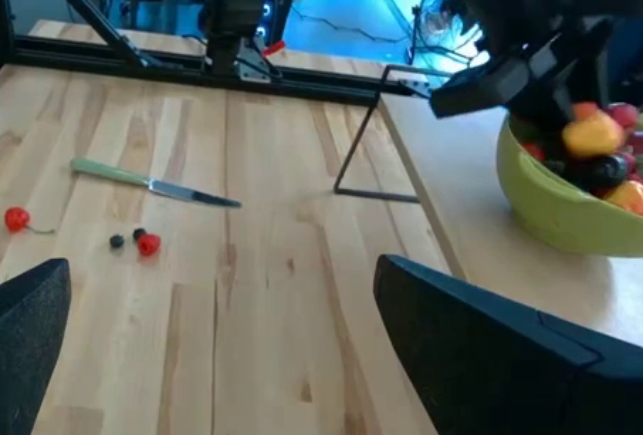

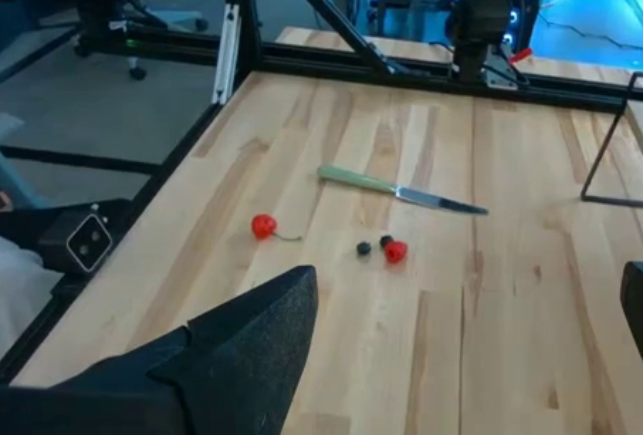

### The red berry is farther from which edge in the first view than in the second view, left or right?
Right

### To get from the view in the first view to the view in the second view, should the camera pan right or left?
Left

